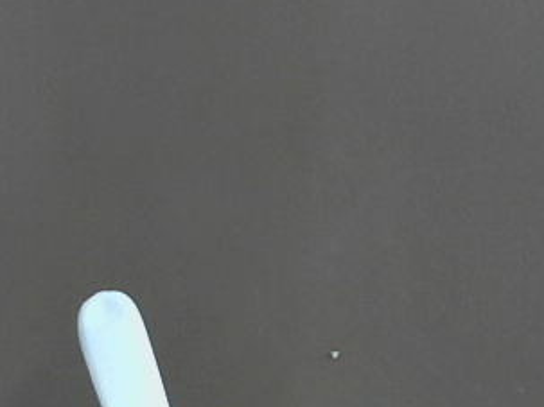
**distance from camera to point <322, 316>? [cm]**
26.8cm

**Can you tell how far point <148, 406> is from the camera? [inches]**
10.7in

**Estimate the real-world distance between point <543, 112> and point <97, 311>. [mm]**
158mm

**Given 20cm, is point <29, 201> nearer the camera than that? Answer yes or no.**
No

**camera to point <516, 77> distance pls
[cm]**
26.8cm

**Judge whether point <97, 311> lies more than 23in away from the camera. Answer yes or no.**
No

